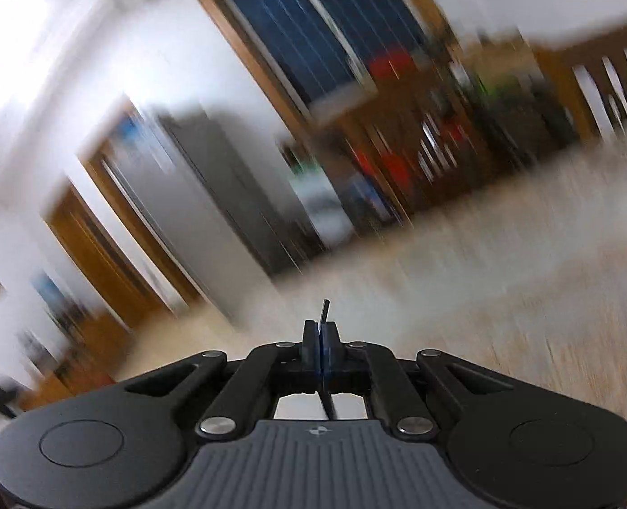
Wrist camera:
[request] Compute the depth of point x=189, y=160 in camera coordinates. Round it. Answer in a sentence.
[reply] Point x=189, y=160 lies at roughly 1.8 m from the camera.
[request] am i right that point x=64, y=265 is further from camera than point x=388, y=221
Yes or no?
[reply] Yes
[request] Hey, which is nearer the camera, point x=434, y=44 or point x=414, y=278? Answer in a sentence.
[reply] Checking point x=434, y=44 against point x=414, y=278, the one with less depth is point x=414, y=278.
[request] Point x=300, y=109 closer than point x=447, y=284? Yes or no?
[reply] No
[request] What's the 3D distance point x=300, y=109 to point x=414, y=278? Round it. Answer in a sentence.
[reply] The distance from point x=300, y=109 to point x=414, y=278 is 2.0 m.
